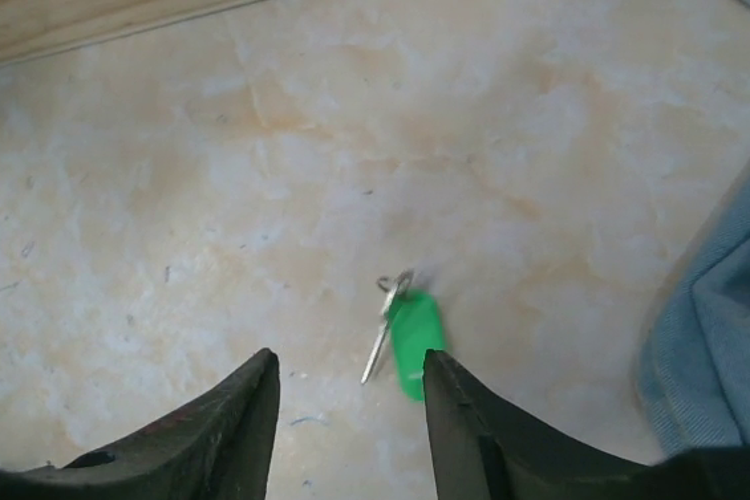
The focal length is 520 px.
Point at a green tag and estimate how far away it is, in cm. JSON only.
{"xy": [416, 320], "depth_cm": 22.6}
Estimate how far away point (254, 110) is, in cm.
25.6
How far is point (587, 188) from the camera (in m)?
0.215
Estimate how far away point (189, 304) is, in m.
0.257
